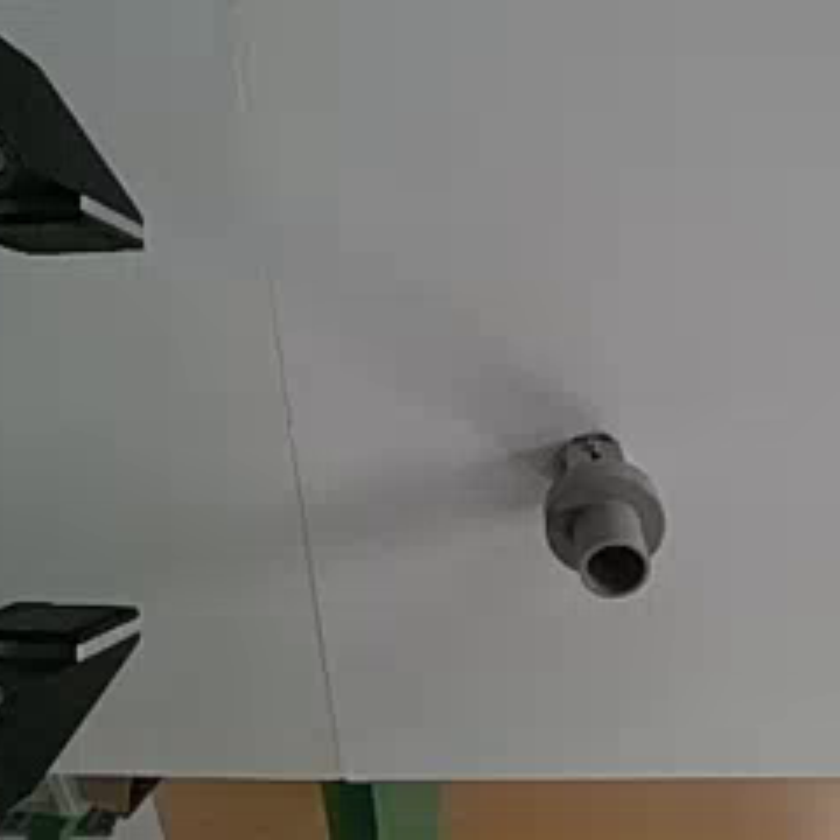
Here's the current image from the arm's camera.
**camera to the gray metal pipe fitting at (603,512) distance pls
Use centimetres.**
38.3 cm.

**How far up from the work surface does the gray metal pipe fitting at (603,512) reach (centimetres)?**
12.6 cm.

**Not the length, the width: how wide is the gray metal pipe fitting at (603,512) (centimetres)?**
6.0 cm.

